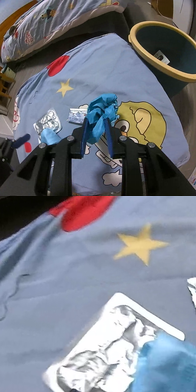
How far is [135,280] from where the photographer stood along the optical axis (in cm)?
19.8

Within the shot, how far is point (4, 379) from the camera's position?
0.179m

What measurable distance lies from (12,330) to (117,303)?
0.345 ft

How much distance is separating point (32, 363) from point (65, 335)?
0.123 ft

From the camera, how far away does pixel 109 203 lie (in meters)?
0.269

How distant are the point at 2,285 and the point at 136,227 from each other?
0.159 metres

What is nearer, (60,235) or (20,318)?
(20,318)

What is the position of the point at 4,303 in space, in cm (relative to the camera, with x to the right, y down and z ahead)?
(-10.1, 0.7, 22.7)

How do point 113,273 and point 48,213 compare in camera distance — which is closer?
point 113,273

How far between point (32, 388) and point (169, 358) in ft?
0.380

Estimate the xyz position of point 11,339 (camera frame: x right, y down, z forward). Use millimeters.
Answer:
(-84, 39, 201)

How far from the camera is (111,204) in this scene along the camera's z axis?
0.880 ft

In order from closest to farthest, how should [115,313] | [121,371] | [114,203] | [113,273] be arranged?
[121,371] → [115,313] → [113,273] → [114,203]

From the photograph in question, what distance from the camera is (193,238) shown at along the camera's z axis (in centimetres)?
20.8

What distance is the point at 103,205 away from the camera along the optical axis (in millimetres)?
269

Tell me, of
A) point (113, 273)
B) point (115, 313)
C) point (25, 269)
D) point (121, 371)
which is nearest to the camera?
point (121, 371)

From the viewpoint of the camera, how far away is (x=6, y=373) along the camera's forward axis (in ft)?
0.598

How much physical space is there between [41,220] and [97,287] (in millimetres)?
130

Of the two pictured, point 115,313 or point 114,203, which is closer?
point 115,313

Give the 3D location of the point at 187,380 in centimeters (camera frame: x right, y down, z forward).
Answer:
(4.7, 4.6, 10.8)

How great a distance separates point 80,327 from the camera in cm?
18.6

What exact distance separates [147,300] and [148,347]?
0.192 ft

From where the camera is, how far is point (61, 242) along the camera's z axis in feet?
0.818
